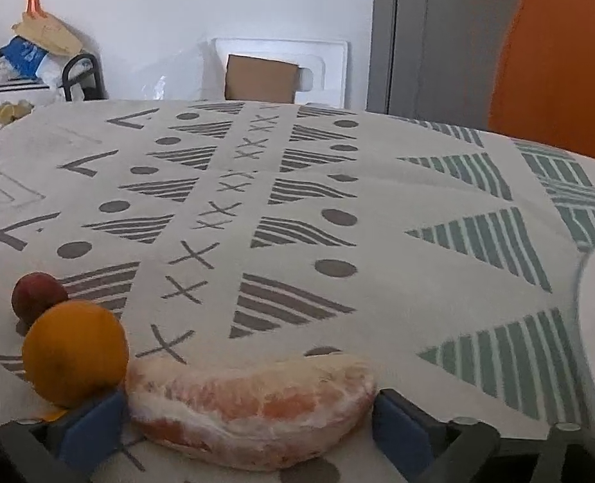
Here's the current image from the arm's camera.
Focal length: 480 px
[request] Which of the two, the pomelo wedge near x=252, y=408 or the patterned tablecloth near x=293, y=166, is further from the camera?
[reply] patterned tablecloth
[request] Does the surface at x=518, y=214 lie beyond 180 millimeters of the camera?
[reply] Yes
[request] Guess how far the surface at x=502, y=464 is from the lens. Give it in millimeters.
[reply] 81
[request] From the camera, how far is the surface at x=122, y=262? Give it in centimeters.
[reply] 21.0
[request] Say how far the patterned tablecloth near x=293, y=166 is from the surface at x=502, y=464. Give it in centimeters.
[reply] 24.4
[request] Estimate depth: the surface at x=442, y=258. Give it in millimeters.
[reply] 227
